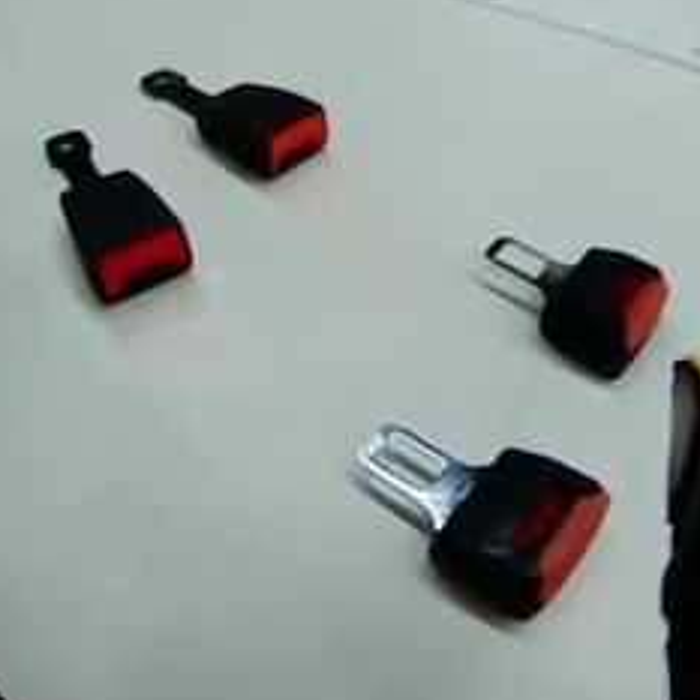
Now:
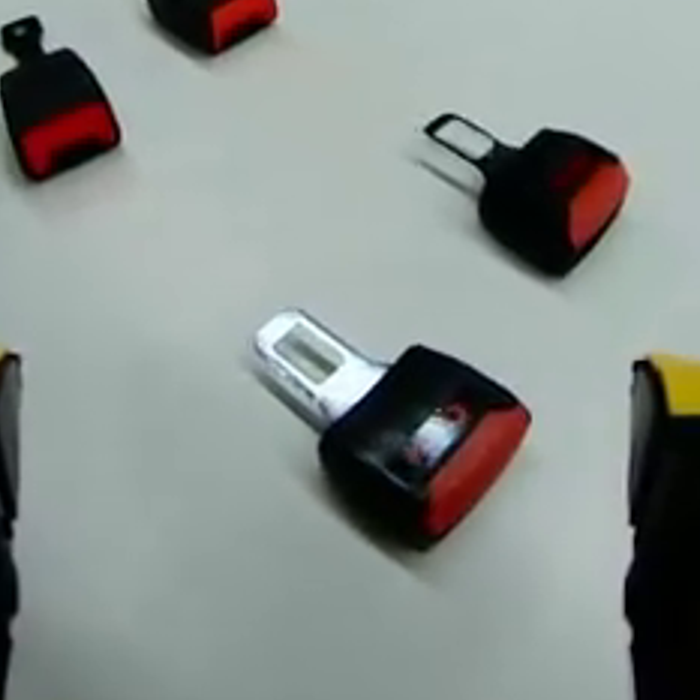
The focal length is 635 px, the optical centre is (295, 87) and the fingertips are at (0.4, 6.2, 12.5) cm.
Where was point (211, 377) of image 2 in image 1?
[312, 490]
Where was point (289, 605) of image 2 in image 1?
[409, 682]
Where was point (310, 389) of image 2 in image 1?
[414, 495]
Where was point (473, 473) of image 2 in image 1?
[569, 551]
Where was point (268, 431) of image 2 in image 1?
[376, 535]
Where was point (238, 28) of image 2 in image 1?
[293, 153]
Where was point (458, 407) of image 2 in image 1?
[553, 497]
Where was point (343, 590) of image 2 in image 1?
[457, 663]
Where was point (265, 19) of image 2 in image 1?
[317, 144]
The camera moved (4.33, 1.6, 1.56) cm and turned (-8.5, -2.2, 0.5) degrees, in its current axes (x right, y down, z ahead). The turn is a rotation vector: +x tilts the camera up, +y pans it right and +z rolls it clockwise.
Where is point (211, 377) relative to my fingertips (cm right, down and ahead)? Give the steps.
Match in image 1: (312, 490)
Lens distortion: too large to triangulate
Estimated depth ≈ 19.9 cm
Right of the camera ≈ -2.8 cm
Down from the camera ≈ 9.9 cm
From the fingertips = (right, down, depth) − fingertips = (-2.8, 9.9, 19.9) − (0.4, 6.2, 12.5) = (-3.2, 3.7, 7.4) cm
Would closing now pinch that exact spot? no
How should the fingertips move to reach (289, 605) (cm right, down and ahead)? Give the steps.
Match in image 1: (409, 682)
Lens distortion: too large to triangulate
Estimated depth ≈ 13.5 cm
Right of the camera ≈ -0.2 cm
Down from the camera ≈ 14.7 cm
From the fingertips = (right, down, depth) − fingertips = (-0.2, 14.7, 13.5) − (0.4, 6.2, 12.5) = (-0.6, 8.5, 1.0) cm
Would closing now pinch that exact spot? no
